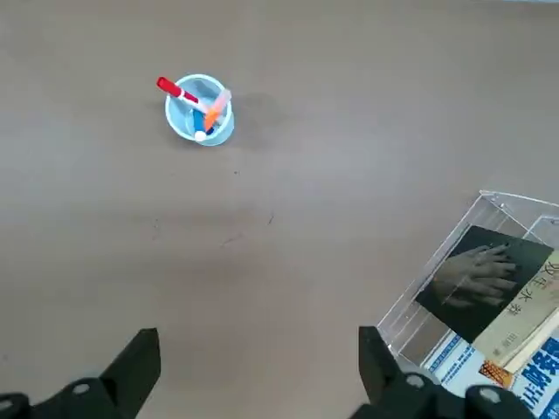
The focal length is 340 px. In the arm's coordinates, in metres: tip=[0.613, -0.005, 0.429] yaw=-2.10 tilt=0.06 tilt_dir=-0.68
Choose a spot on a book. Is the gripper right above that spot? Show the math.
Book: at (493, 290)
Spot straight below the gripper: (274, 227)
Offset right in the image ≈ 0.302 m
Offset up in the image ≈ -0.076 m
Image right, in the arm's axes = (cos(yaw), sin(yaw)) = (cos(-2.10), sin(-2.10)) = (-0.505, -0.863)
Image up, in the arm's axes = (-sin(yaw), cos(yaw)) = (0.863, -0.505)
Move = offset right · image right + offset up · image up = 0.302 · (-0.505, -0.863) + (-0.076) · (0.863, -0.505) = (-0.218, -0.222) m
New position = tip + move = (0.613, -0.005) + (-0.218, -0.222) = (0.395, -0.227) m
Length of the move = √((-0.218)² + (-0.222)²) = 0.311 m
Lined up (within 0.02 m)? 0.311 ≥ 0.02, so no
